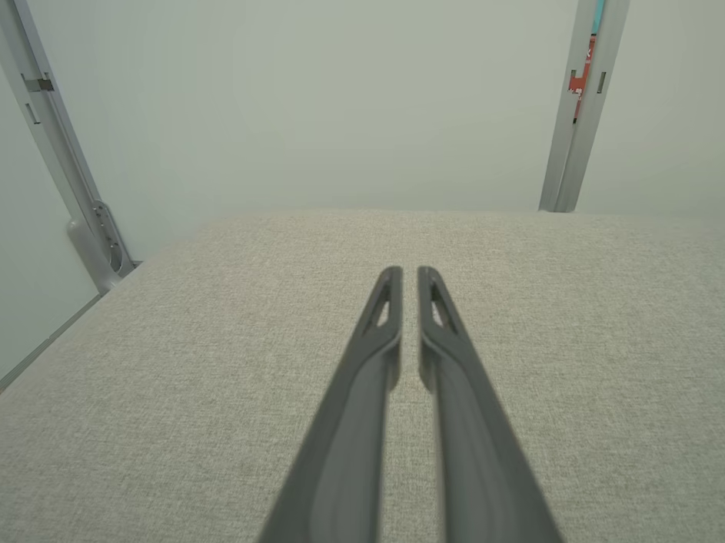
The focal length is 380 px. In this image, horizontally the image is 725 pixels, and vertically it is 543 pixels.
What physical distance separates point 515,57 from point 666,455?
2.043 feet

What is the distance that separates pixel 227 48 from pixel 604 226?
661 millimetres

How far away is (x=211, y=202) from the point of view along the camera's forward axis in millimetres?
828

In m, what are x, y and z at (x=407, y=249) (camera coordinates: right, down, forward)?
(0.044, -0.022, 0.367)

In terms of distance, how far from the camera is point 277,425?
8.76 inches

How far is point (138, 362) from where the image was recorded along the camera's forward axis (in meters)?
0.277

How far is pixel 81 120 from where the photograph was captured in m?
0.763

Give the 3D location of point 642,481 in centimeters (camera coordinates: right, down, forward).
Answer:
(14.1, 10.6, 17.6)

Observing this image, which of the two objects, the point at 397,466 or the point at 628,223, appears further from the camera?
the point at 628,223

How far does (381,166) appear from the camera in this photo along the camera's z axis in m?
0.732

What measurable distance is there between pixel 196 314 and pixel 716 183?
35.67 inches

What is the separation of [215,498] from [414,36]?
2.189 ft

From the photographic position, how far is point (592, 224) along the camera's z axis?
0.400 meters

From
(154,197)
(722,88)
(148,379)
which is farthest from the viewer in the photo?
(154,197)

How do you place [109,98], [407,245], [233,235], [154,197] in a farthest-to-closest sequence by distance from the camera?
[154,197]
[109,98]
[233,235]
[407,245]

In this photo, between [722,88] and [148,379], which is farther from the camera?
[722,88]

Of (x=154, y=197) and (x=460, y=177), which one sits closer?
(x=460, y=177)

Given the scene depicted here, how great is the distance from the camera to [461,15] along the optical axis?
1.879 ft

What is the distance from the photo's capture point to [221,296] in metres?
0.333

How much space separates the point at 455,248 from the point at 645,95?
53.6 cm

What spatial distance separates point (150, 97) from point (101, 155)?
18.5cm

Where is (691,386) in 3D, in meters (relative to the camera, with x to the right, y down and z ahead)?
(0.203, 0.072, 0.213)

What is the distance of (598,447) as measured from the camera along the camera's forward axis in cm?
19.2
